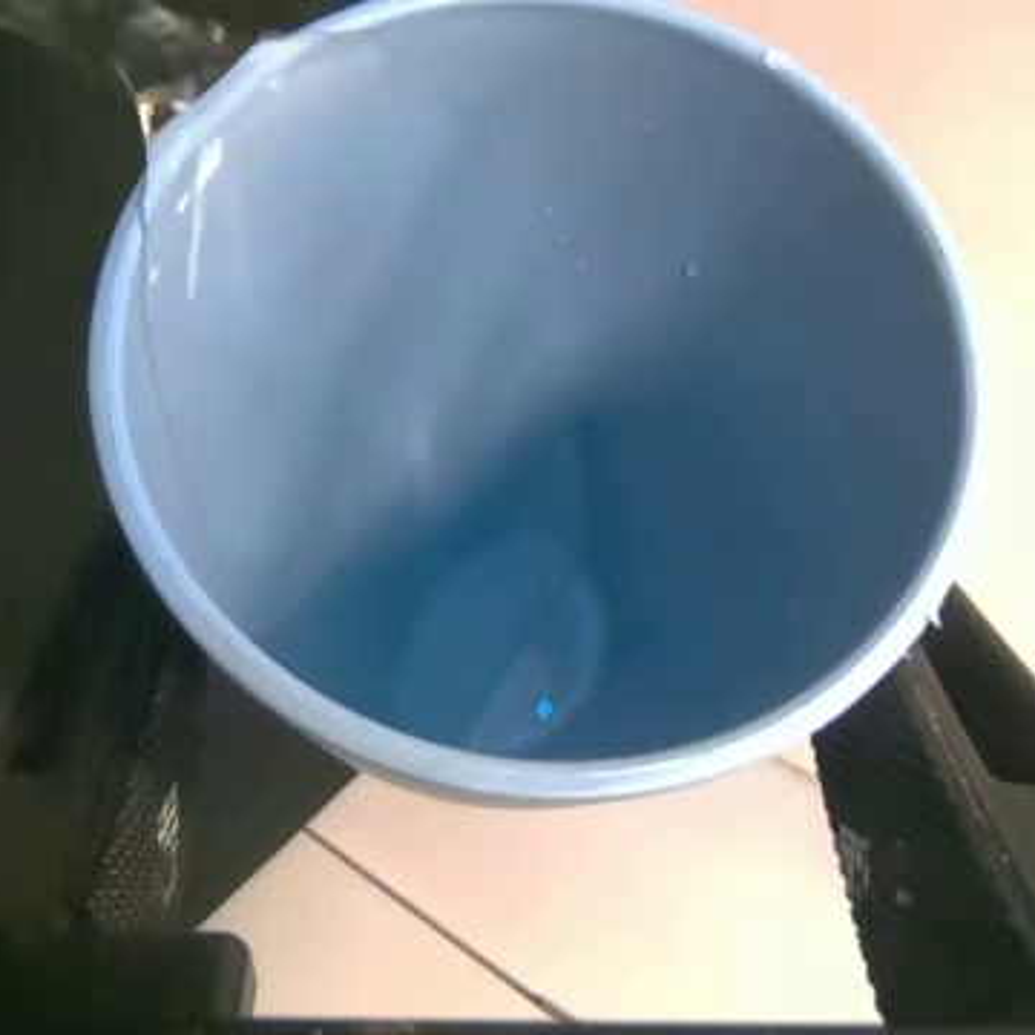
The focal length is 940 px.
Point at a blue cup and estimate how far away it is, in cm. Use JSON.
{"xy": [541, 403], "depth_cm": 13.3}
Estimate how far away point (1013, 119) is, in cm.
40.3
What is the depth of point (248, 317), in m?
0.10
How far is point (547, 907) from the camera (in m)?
0.47
